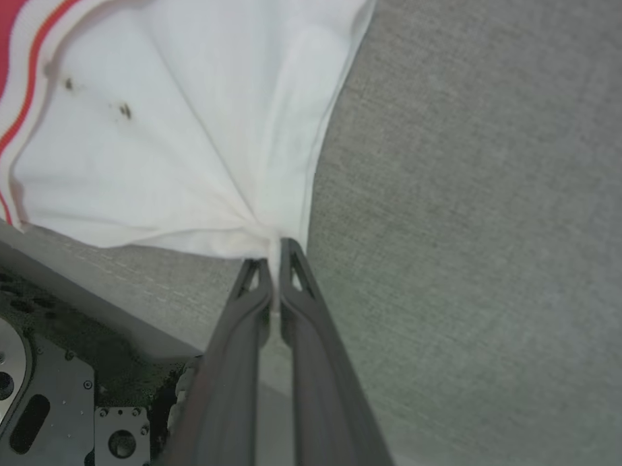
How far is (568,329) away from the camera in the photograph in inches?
5.31

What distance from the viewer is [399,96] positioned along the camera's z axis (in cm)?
12.1

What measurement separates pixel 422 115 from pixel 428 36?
26 millimetres

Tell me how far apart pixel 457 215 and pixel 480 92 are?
4.4 cm

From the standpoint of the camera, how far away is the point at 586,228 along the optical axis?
5.15 inches

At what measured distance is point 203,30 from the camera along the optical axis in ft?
0.361

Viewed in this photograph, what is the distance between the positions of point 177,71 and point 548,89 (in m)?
0.131

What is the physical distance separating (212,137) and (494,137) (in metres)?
0.102

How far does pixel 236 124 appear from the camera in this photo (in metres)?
0.117

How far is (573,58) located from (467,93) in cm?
3.9

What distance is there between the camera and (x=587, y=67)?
12.1 cm

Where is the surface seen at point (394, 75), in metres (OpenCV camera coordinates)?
(0.029, -0.056, 0.119)

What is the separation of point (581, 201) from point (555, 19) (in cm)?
6.6

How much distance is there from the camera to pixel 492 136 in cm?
12.5

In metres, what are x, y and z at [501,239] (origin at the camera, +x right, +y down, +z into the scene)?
(0.070, 0.002, 0.131)

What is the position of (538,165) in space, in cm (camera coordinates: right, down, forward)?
(8.2, -2.4, 12.7)

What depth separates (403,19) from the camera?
0.376ft

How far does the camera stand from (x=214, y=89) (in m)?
0.114
